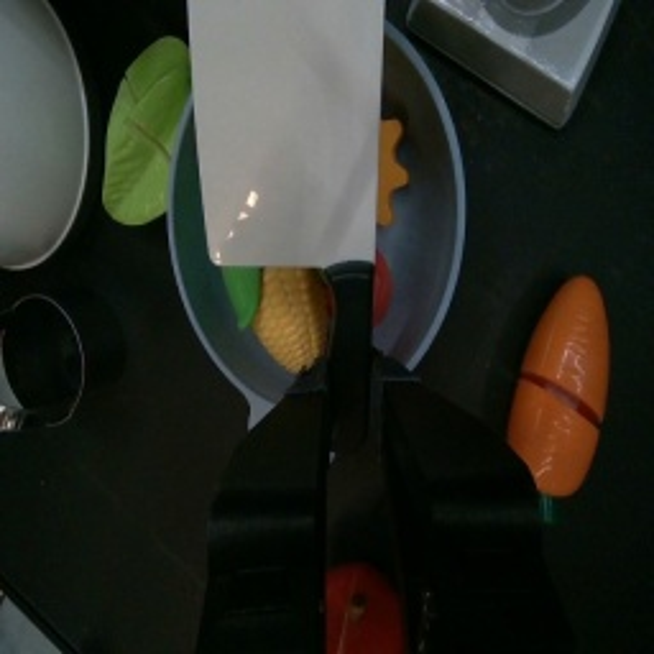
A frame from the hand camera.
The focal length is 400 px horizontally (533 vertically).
From where the picture was taken, the spot at column 335, row 560 is about 0.24 m away.
